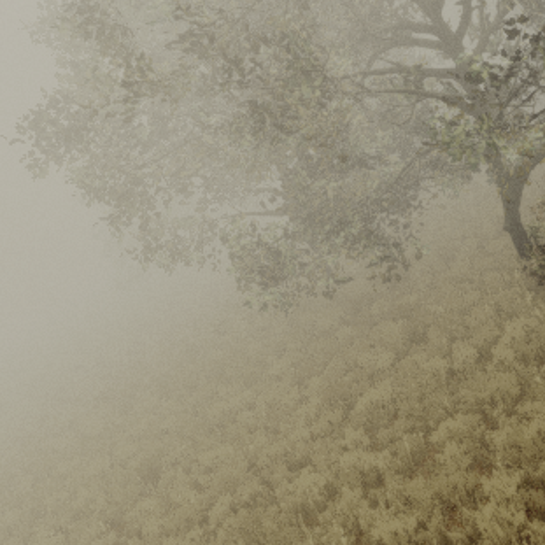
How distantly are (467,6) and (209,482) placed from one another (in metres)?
11.2

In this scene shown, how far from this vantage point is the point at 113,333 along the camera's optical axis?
34066 mm

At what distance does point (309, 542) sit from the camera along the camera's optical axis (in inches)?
327

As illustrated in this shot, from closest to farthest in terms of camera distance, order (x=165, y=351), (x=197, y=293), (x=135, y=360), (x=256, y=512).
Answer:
1. (x=256, y=512)
2. (x=165, y=351)
3. (x=135, y=360)
4. (x=197, y=293)

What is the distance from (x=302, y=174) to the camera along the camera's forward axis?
50.5 feet

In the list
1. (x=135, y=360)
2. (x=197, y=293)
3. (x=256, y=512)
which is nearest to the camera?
(x=256, y=512)

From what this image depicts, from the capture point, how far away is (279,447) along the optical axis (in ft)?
37.3

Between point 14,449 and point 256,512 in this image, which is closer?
point 256,512

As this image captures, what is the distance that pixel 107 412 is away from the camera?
19.7 meters

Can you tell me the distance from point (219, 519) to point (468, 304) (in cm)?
710

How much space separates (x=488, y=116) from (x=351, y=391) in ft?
20.5

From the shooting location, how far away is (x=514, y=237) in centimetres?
1321

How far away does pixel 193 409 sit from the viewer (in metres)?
16.4

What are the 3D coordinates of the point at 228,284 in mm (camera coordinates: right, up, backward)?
(-2334, -415, -33394)

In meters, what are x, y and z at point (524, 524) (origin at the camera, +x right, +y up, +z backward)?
(3.08, -2.97, -7.13)

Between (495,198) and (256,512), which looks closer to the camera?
(256,512)

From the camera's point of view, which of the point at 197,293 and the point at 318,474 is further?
the point at 197,293

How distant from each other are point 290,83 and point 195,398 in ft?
32.6

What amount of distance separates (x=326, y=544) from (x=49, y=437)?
14428mm

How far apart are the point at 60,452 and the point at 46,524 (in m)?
4.17

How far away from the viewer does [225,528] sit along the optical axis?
9.73 m
